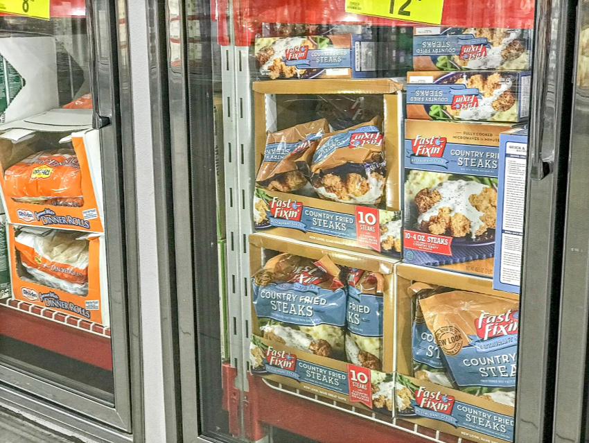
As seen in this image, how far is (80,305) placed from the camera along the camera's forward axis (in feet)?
5.76

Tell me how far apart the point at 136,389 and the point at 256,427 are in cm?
32

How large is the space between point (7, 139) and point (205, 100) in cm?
72

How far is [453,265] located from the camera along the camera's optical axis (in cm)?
122

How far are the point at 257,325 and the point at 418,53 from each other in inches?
28.5

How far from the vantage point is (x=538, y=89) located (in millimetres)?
984

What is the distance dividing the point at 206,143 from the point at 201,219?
0.17 meters

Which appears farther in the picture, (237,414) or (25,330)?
(25,330)

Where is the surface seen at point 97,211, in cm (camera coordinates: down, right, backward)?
(-3, -51, -165)

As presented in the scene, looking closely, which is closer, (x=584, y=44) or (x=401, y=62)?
(x=584, y=44)

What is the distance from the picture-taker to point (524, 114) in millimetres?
1100

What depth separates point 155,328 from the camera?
61.2 inches

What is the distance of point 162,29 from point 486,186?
76 cm

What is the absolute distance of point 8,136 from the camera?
5.78 ft

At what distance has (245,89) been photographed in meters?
1.40

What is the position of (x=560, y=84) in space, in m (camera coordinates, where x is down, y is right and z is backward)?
(-0.21, 0.40, -0.97)

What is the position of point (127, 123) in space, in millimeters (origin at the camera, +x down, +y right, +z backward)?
(-224, -381, -1463)

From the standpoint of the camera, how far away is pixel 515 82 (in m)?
1.08

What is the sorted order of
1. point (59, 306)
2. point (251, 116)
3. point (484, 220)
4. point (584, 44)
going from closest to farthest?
point (584, 44) < point (484, 220) < point (251, 116) < point (59, 306)

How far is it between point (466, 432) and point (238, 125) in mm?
798

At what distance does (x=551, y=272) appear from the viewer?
3.43 feet

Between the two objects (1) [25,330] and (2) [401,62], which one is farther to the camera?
(1) [25,330]

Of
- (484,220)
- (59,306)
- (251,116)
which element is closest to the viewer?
(484,220)
